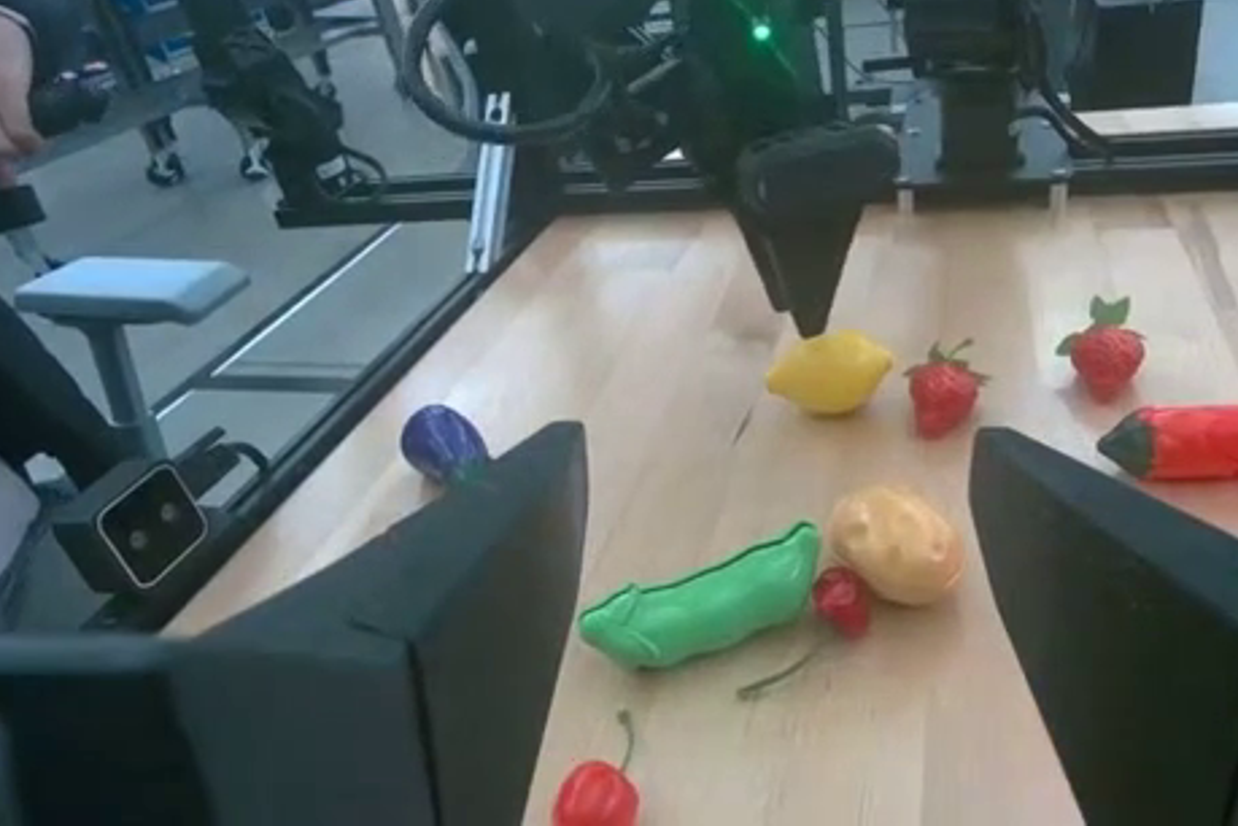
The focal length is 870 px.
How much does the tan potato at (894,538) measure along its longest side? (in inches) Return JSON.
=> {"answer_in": 2}
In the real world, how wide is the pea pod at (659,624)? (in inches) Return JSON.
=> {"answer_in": 1}
